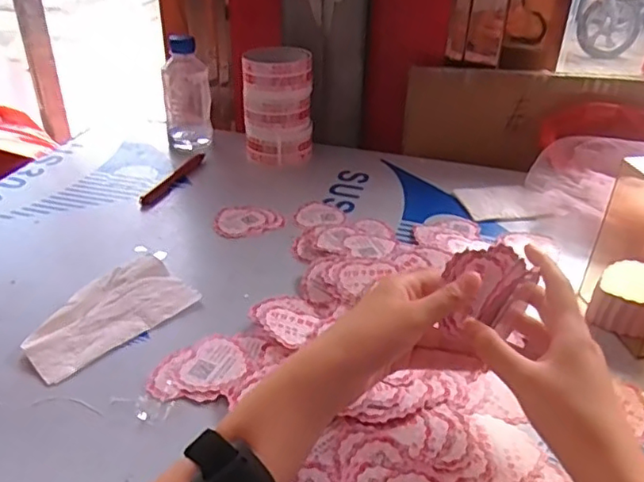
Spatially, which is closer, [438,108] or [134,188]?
[134,188]

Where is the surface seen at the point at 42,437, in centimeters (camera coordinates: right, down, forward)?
(-19.3, 13.5, 40.5)

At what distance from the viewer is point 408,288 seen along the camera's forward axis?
40.1cm

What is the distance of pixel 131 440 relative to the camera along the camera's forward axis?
404mm

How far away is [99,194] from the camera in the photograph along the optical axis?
0.697m

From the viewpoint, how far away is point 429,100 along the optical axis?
0.794m

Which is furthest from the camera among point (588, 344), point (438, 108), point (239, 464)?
point (438, 108)

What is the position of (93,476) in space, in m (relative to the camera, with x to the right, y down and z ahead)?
(-0.147, 0.152, 0.378)

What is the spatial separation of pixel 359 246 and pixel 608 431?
1.017ft

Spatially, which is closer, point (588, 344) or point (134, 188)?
point (588, 344)

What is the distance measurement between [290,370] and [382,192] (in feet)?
1.335

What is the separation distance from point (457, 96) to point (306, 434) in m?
0.568

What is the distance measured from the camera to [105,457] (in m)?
0.391

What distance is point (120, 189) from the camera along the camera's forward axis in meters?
0.708

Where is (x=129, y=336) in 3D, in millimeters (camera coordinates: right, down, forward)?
(-159, 79, 485)

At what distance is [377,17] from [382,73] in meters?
0.072

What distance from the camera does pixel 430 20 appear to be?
2.504ft

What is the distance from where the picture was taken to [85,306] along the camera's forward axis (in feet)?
1.665

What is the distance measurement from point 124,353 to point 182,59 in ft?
1.511

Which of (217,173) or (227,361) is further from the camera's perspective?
(217,173)

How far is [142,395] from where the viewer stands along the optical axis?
1.411 ft

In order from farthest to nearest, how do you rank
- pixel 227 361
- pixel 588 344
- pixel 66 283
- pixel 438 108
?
pixel 438 108
pixel 66 283
pixel 227 361
pixel 588 344

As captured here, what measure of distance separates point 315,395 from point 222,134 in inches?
23.37
